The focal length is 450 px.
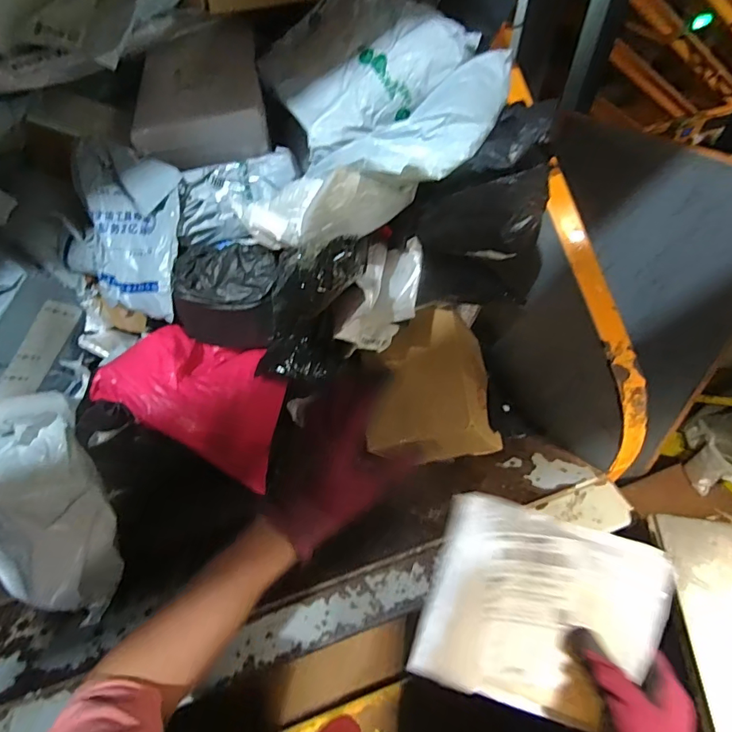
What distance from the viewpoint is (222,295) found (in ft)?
1.834

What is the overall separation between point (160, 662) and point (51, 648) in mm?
322

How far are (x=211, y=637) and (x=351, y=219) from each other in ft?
1.350

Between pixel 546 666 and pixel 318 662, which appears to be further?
pixel 318 662

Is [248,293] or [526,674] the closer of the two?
[526,674]

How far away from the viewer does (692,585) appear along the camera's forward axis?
548mm

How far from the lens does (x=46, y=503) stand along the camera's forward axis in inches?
20.39

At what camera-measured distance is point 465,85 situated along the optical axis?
519 millimetres

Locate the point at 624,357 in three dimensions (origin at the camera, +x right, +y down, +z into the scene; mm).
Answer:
(313, -10, 589)

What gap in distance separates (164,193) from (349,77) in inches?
10.62

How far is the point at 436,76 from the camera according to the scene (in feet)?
1.747

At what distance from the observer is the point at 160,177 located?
563 millimetres

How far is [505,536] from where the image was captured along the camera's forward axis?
39.9cm

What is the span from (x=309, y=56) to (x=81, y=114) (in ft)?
1.203

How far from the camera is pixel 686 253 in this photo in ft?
4.061

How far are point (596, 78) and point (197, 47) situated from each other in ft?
7.817

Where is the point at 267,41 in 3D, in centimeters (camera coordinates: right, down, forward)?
(-14.8, -47.4, 65.0)

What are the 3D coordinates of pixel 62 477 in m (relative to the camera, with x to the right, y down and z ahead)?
(-0.385, 0.141, 0.529)

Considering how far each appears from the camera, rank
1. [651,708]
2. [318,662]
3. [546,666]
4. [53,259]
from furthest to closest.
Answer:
1. [318,662]
2. [53,259]
3. [546,666]
4. [651,708]

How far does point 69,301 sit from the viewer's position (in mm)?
715

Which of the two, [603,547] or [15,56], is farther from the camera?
[15,56]

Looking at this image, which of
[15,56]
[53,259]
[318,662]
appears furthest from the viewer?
[318,662]

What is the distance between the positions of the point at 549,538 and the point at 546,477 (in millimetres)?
298
